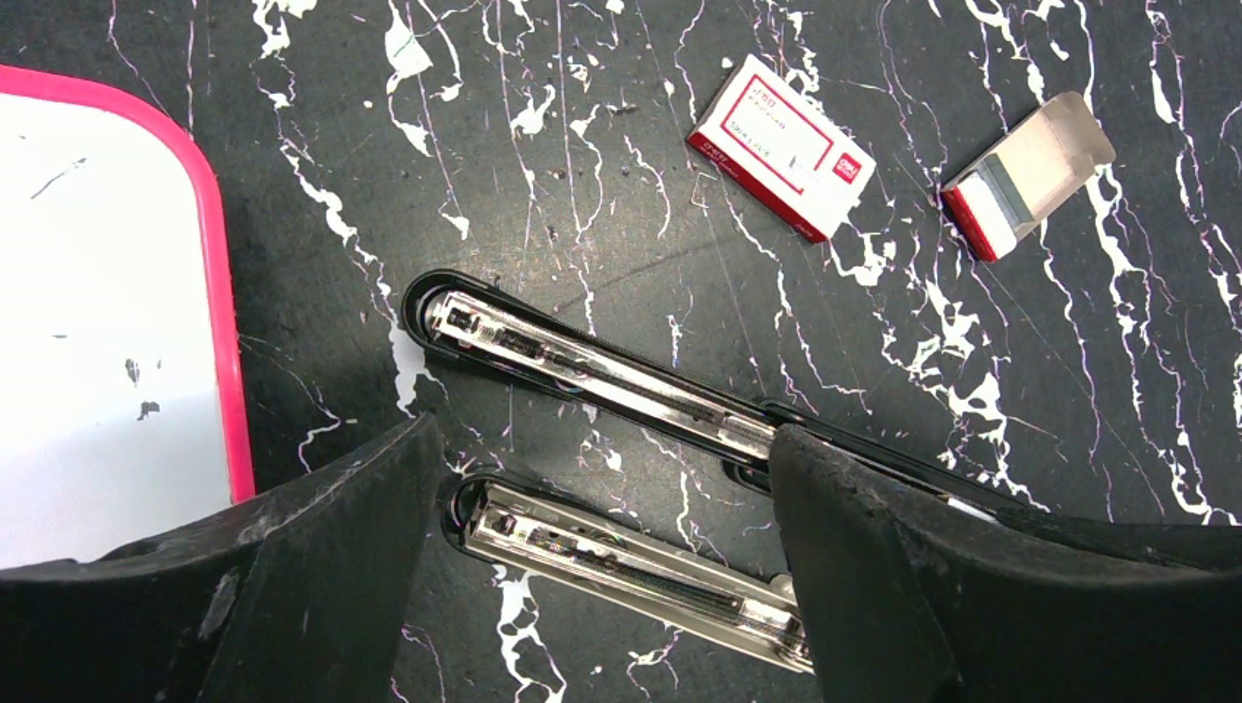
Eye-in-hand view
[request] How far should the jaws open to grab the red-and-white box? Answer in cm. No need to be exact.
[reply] 4cm
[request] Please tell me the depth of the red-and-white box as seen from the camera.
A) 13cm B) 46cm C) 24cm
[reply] C)
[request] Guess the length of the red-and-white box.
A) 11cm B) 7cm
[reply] B)
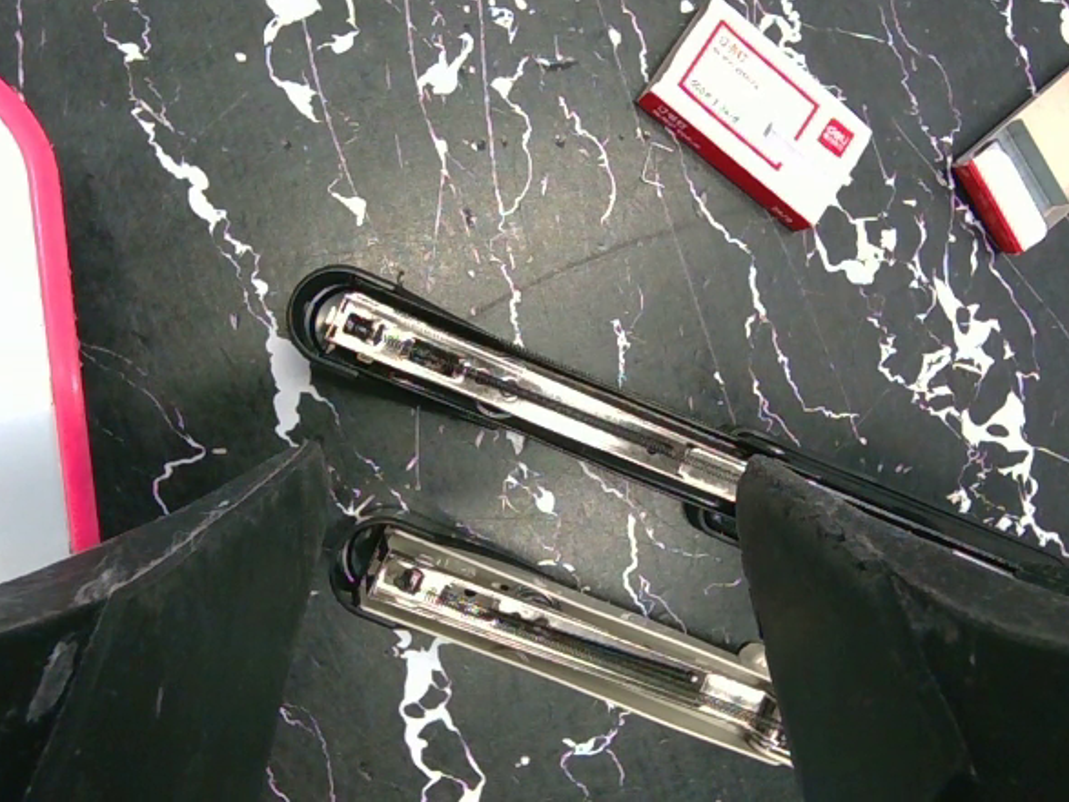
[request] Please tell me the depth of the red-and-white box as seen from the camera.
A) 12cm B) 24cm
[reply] B)
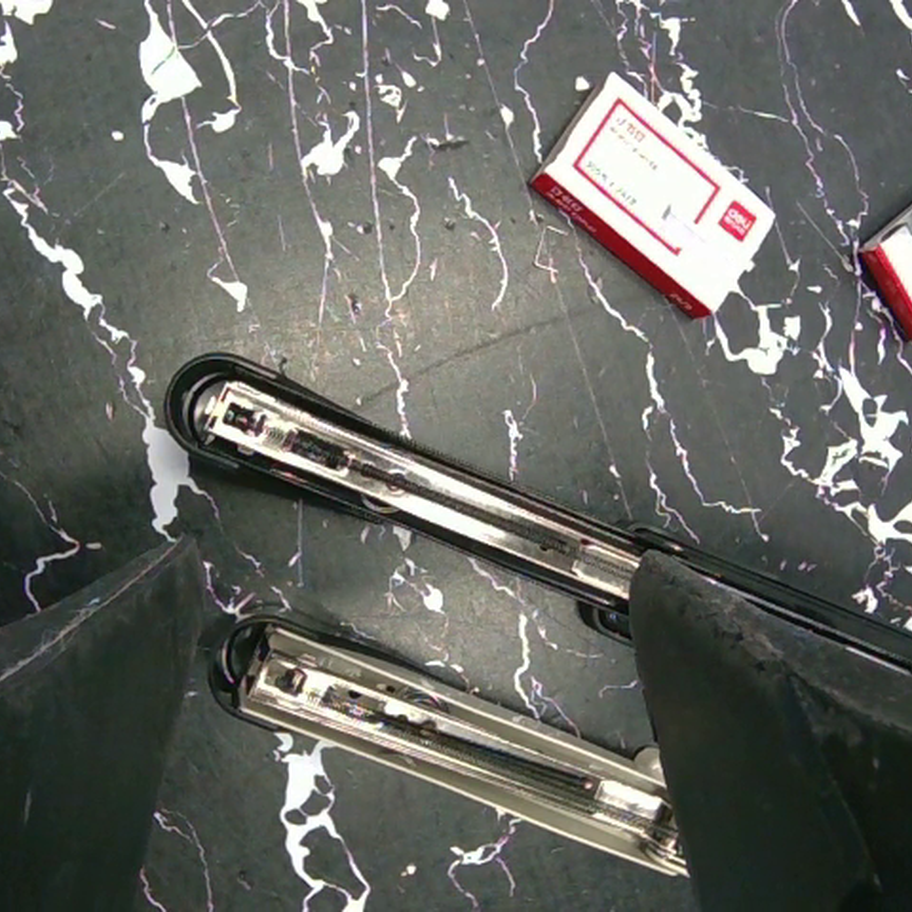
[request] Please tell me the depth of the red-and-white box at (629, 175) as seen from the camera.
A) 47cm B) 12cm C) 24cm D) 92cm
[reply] C)
